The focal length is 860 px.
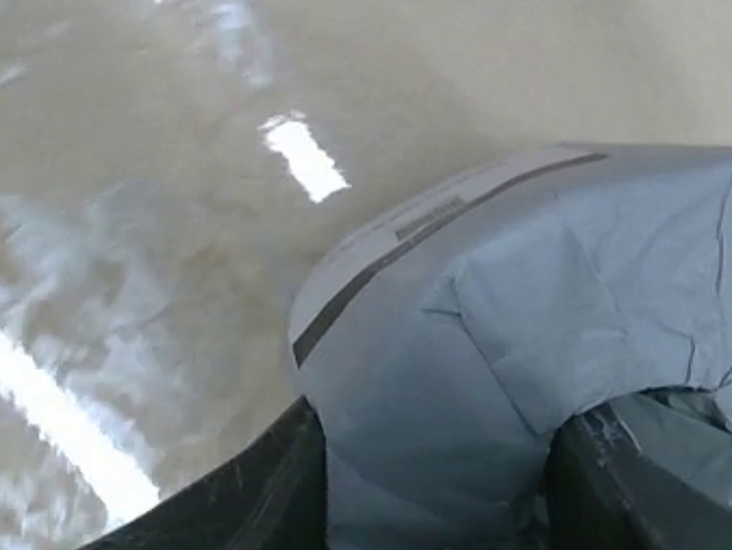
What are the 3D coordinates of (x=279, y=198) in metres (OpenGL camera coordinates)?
(-0.023, 0.021, -0.239)

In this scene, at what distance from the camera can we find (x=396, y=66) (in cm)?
24.0

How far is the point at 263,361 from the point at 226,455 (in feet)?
0.09

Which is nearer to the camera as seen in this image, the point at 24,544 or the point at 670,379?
the point at 670,379

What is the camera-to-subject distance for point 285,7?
9.23 inches

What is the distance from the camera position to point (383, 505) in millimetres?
119

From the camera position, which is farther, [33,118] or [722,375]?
[33,118]

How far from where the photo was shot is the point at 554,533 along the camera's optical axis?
0.12 metres

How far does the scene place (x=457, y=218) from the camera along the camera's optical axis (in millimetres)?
128

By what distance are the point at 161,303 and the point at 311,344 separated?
105 mm

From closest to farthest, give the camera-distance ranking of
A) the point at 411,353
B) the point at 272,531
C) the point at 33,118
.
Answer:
the point at 272,531 → the point at 411,353 → the point at 33,118

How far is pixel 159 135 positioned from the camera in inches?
9.18

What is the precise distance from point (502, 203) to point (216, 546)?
66mm

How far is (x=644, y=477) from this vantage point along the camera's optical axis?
94mm

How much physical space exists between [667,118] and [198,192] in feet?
0.46

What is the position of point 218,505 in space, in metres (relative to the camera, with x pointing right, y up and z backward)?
(-0.015, -0.024, -0.091)

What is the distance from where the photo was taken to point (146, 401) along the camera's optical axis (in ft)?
0.79

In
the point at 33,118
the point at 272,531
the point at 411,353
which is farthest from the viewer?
the point at 33,118

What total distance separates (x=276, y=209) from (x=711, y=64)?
0.457ft

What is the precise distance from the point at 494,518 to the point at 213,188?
0.466ft

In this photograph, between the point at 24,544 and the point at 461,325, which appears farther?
the point at 24,544

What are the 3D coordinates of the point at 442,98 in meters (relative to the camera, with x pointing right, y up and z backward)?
(0.022, 0.050, -0.243)

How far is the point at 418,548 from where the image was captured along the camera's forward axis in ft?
0.40
